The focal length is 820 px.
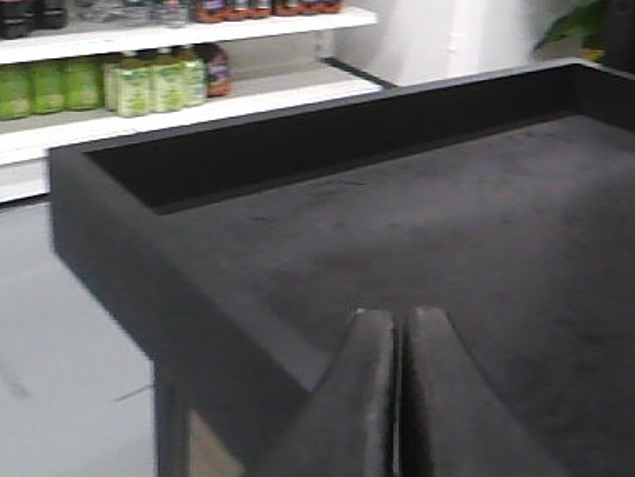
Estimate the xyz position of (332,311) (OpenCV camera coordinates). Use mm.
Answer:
(12, 56, 653)

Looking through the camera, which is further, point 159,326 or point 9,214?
point 9,214

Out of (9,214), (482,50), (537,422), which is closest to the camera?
(537,422)

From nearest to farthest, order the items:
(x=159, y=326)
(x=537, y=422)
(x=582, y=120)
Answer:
(x=537, y=422)
(x=159, y=326)
(x=582, y=120)

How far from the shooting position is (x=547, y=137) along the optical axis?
1028 millimetres

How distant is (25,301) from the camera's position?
1970 mm

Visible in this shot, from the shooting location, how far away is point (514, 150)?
98.2 cm

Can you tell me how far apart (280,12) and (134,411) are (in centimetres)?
155.4

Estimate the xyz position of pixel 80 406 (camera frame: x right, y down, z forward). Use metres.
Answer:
(-0.441, 0.311, 1.648)

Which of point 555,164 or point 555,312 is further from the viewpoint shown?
point 555,164

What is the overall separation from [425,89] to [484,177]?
128 mm

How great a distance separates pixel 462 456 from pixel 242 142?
766 mm

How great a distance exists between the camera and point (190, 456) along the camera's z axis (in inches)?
32.61

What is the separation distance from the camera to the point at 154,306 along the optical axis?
0.620 meters

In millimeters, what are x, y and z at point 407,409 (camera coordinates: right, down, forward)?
(11, 21, 104)

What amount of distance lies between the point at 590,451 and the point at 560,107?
68.0cm

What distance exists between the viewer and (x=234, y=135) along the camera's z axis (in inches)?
32.46

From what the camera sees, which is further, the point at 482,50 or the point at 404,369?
the point at 482,50

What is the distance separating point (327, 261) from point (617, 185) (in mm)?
376

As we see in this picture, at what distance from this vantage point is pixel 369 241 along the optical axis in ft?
2.489

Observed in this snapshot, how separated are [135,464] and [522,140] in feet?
2.971

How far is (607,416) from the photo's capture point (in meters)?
0.548

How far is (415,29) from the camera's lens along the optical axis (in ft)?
9.611
